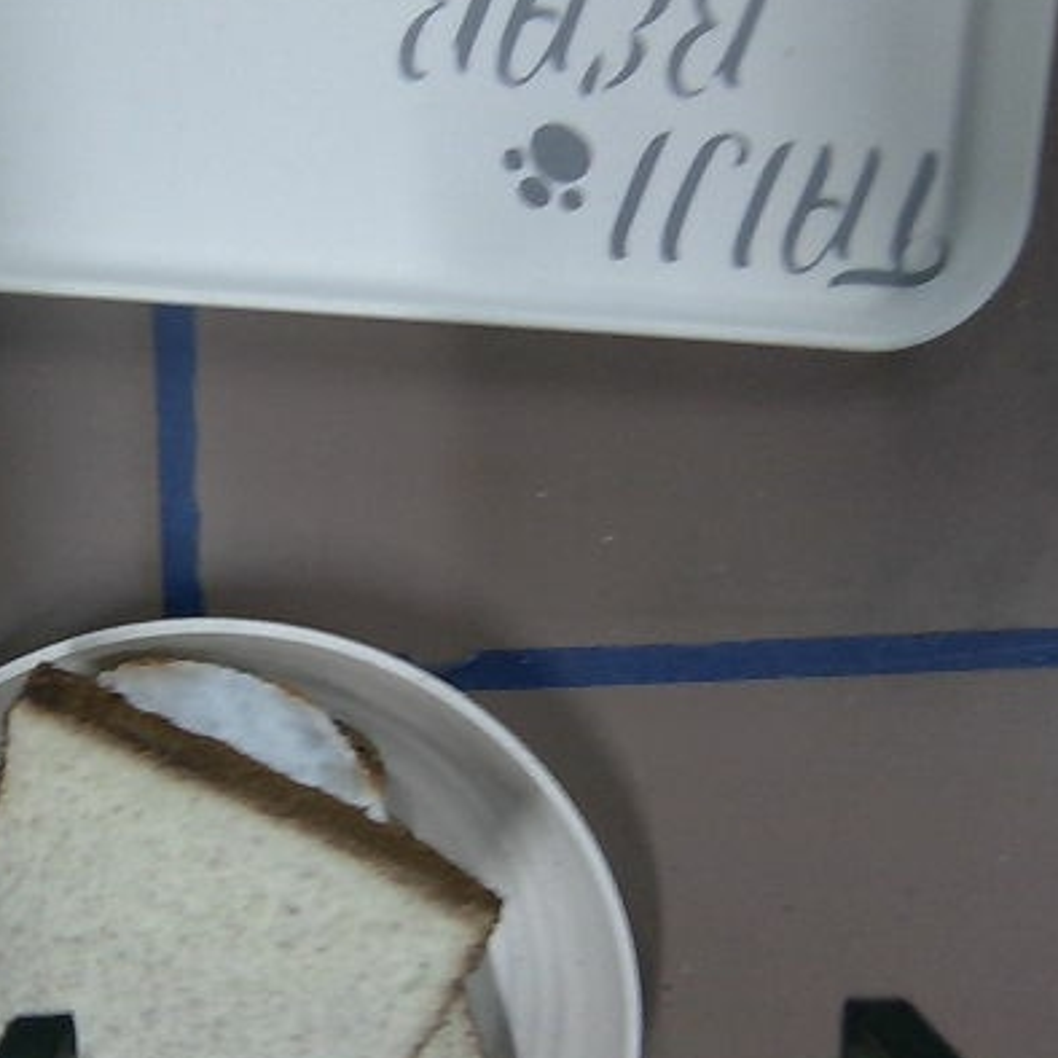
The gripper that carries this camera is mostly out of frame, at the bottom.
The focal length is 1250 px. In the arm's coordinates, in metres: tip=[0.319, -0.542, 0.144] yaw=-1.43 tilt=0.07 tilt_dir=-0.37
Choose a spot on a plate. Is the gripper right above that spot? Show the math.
Plate: at (554, 997)
Spot straight below the gripper: (400, 830)
Gap right in the picture ≈ 0.038 m
Gap up in the picture ≈ -0.051 m
Picture right, in the arm's axes = (cos(yaw), sin(yaw)) = (cos(-1.43), sin(-1.43)) = (0.140, -0.990)
Picture up, in the arm's axes = (-sin(yaw), cos(yaw)) = (0.990, 0.140)
Move = gap right * picture right + gap up * picture up = 0.038 * (0.140, -0.990) + (-0.051) * (0.990, 0.140) = (-0.045, -0.045) m
Goal = tip + move = (0.319, -0.542) + (-0.045, -0.045) = (0.274, -0.587) m
Length of the move = sqrt((-0.045)^2 + (-0.045)^2) = 0.064 m
Lined up (within 0.02 m)? 0.064 >= 0.02, so no
